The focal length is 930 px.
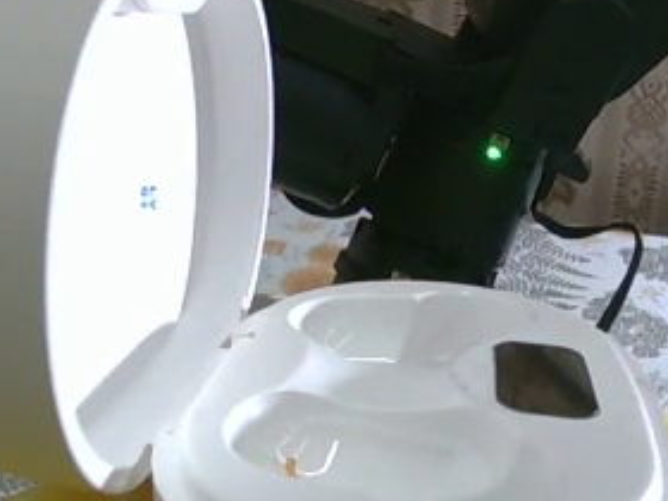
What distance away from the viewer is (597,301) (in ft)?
1.962

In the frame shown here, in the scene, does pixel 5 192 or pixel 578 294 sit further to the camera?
pixel 578 294

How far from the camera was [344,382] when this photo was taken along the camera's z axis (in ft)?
0.262

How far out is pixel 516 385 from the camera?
7.9 cm

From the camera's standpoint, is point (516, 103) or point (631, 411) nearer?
point (631, 411)

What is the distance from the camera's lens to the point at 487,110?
30.5cm

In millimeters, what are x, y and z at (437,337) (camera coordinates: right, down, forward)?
(10, 8, 88)

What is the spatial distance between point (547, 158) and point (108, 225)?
0.265m

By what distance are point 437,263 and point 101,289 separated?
0.849ft

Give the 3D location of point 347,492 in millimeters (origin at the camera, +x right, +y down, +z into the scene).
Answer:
(1, 16, 64)

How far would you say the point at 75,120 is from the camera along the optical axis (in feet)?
0.190

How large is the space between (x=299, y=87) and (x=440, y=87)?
4.7 centimetres

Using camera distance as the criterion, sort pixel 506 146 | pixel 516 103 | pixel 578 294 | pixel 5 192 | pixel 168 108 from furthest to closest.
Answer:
pixel 578 294 → pixel 506 146 → pixel 516 103 → pixel 168 108 → pixel 5 192

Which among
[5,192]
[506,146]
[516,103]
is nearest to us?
[5,192]

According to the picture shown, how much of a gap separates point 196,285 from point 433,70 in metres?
0.222

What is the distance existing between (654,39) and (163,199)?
0.244 meters

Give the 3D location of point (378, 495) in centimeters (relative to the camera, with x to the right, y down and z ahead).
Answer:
(0.3, 1.6, 6.5)

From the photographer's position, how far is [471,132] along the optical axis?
1.044 ft

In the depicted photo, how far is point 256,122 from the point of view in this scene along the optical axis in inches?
3.98

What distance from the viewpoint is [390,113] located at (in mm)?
318

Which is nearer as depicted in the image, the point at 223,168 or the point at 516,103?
the point at 223,168

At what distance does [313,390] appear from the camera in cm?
7.9
